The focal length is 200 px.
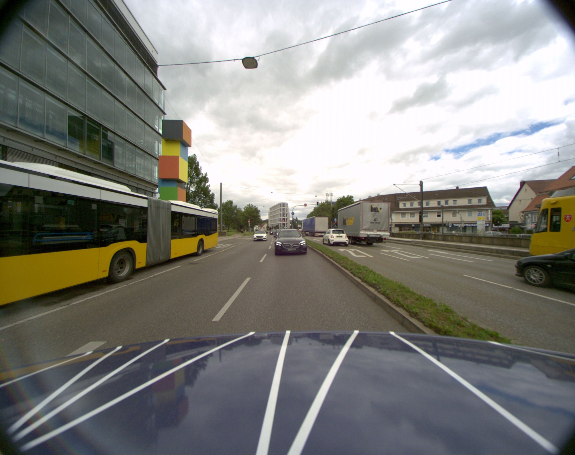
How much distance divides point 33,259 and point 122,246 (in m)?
2.12

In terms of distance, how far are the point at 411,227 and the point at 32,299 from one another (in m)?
64.7

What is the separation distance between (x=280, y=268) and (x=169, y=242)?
4.96m

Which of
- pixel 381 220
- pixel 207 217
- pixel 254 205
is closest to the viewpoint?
pixel 207 217

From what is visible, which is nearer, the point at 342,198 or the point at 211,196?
the point at 211,196

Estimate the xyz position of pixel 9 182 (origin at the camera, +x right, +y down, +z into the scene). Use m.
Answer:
(-4.97, -0.83, 3.60)

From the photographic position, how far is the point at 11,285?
365 centimetres

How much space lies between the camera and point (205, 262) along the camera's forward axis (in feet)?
34.3

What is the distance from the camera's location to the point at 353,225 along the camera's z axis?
60.2 feet

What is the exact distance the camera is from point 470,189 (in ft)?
170

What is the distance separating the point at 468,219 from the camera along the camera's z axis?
48425 millimetres

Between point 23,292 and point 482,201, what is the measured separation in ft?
221

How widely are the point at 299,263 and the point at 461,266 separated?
24.2ft

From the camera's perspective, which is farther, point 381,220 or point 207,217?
point 381,220

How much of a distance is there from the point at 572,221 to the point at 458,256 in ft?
15.2

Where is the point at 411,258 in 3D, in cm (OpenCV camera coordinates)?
(690, 160, 1136)

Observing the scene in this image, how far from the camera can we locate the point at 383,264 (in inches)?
361

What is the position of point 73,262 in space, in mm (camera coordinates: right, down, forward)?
(-5053, 771, 4750)

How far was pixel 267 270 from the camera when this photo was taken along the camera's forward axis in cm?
819

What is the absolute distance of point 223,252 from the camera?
14.9 metres

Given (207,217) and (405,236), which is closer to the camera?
(207,217)

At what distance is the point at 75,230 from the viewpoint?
7.03 metres

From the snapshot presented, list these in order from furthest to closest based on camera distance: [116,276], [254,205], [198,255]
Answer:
[254,205]
[198,255]
[116,276]
